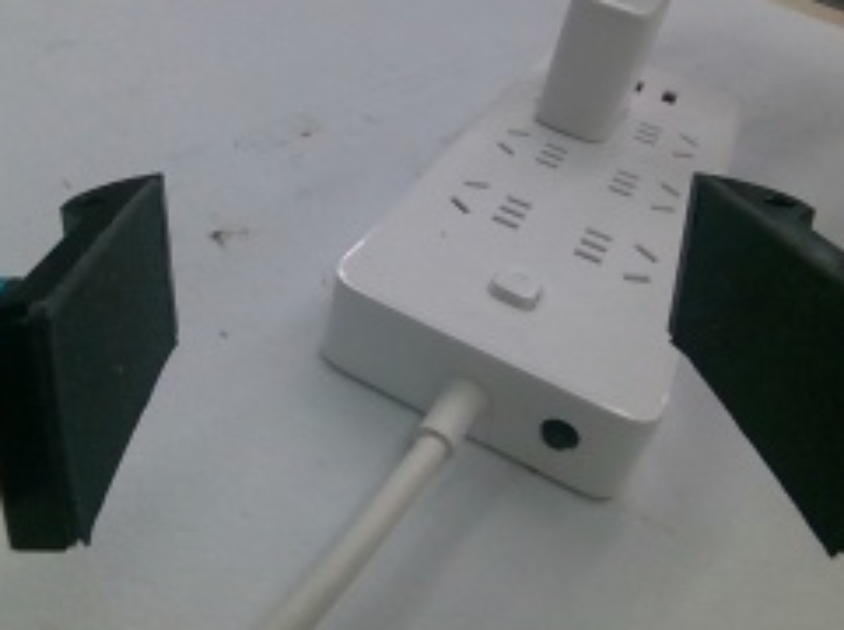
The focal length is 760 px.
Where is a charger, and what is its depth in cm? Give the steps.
Position in the image: (604, 54)
Endpoints: (563, 35), (644, 68)
Size in the image = sqrt((644 - 563)^2 + (68 - 35)^2) = 87 px
Actual size ≈ 3.0 cm
Depth = focal length * actual size / size in the image = 760 * 3.0 / 87 = 26.2 cm
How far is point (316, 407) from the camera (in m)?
0.198
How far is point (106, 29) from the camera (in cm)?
36.3
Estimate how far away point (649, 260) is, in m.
0.220
